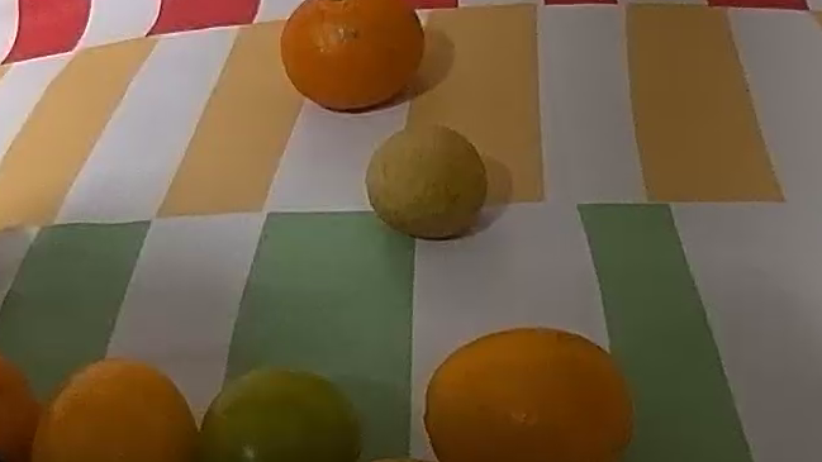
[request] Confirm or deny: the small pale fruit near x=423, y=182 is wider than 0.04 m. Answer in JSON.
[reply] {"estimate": false}
